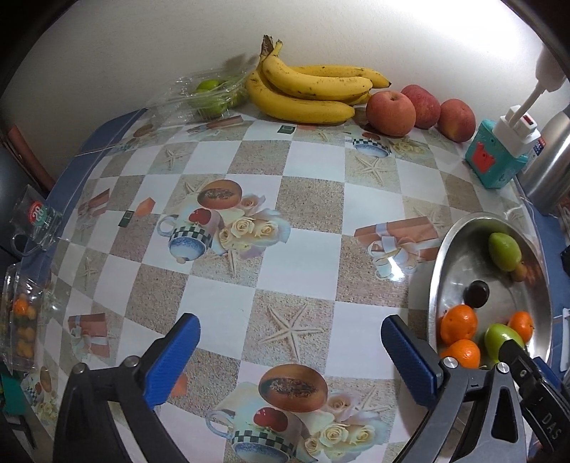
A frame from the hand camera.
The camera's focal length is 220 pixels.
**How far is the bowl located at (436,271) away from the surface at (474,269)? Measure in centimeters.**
Estimated: 8.8 centimeters.

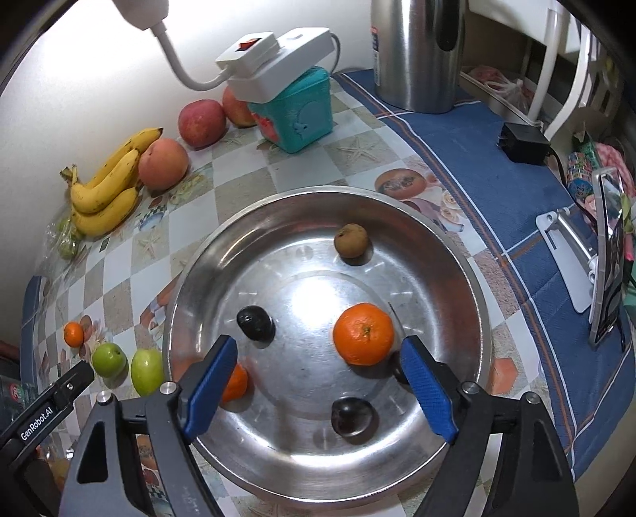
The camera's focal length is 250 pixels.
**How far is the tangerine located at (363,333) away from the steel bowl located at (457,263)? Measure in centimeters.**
Estimated: 8.1 centimeters.

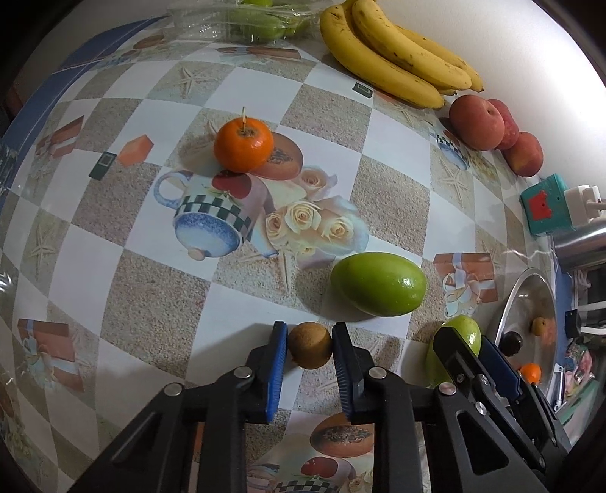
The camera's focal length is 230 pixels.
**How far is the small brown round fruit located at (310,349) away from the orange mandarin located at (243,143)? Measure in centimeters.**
Estimated: 11.8 centimeters.

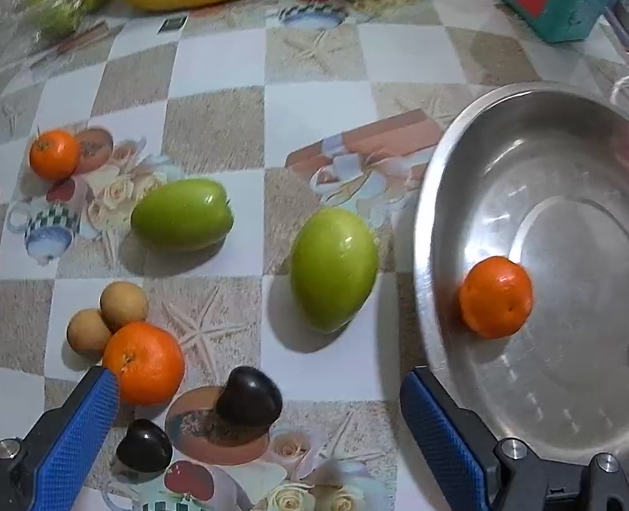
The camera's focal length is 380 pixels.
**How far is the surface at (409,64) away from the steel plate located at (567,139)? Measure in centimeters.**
Estimated: 11.6 centimeters.

